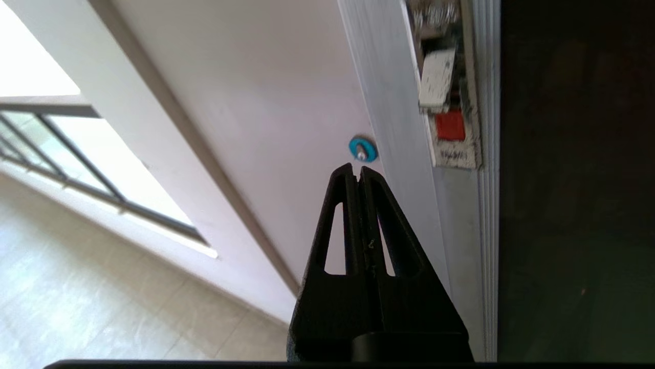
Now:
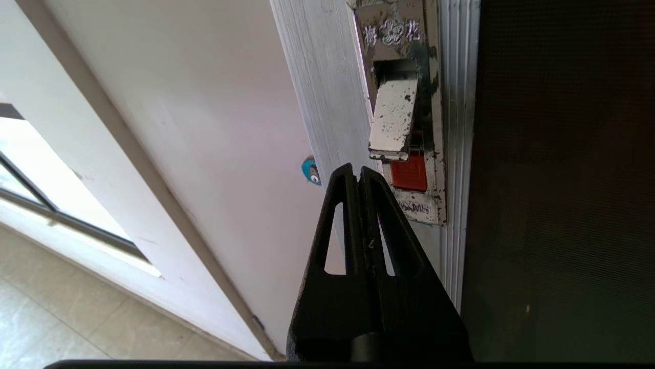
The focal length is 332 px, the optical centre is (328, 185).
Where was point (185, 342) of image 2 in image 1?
[241, 319]
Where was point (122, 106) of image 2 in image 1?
[184, 100]
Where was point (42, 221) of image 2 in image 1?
[113, 211]
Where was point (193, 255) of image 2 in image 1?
[248, 236]
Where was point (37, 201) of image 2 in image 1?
[108, 192]
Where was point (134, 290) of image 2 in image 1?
[194, 271]
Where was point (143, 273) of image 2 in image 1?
[201, 255]
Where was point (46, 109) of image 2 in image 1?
[119, 107]
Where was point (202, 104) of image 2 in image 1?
[256, 93]
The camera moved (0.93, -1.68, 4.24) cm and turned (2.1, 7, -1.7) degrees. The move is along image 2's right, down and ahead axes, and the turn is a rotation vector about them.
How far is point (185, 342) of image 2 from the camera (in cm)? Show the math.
Match in image 1: (241, 319)
Lens distortion: small
With the camera's turn undone = (241, 319) rotated by (-2.1, -7, 1.7) degrees = (190, 336)
Disparity in y = 336 - 342 = -6 px, too small to triangulate
Depth by eye: about 173.5 cm
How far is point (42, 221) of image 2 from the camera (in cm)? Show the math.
Match in image 1: (113, 211)
Lens distortion: small
With the camera's turn undone = (113, 211) rotated by (-2.1, -7, 1.7) degrees = (48, 219)
Disparity in x = 48 - 42 = 6 px, too small to triangulate
Depth by eye: about 196.7 cm
